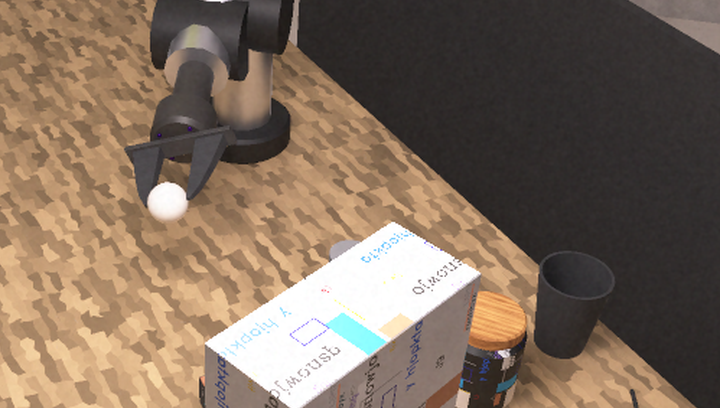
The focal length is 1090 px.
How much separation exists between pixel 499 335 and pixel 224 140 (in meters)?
0.341

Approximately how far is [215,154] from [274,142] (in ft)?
0.816

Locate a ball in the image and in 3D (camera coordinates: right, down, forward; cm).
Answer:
(168, 202), at (-18.4, -0.2, 103.4)

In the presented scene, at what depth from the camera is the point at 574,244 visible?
159.2 centimetres

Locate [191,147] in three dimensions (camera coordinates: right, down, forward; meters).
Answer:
(-0.173, -0.058, 1.109)

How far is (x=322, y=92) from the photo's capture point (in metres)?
1.474

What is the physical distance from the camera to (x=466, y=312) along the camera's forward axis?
63.2 cm

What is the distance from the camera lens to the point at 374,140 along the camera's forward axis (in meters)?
1.390

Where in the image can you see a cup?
(566, 313)

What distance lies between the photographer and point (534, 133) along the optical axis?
1.605 meters

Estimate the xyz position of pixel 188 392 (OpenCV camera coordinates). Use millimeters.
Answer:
(-162, 178, 1014)

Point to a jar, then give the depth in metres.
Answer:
(492,353), 0.977 metres

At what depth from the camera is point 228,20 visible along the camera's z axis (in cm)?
119.5

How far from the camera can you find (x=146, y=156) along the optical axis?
110.5cm

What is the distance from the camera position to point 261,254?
1.188 metres

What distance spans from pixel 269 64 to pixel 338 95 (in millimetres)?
199
